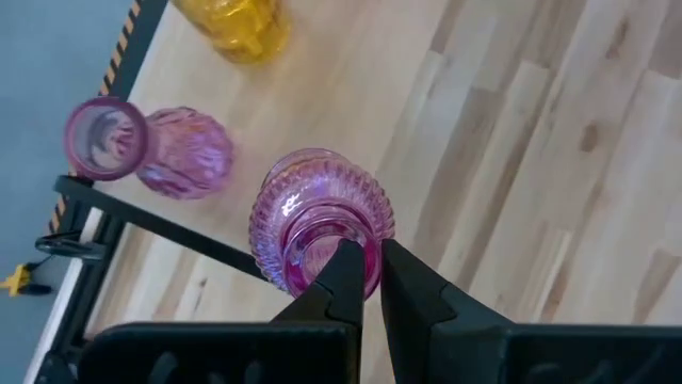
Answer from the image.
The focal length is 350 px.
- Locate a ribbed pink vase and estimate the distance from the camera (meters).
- (320, 218), 0.112 metres
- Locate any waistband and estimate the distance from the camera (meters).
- waistband not found
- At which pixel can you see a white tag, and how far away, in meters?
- not visible
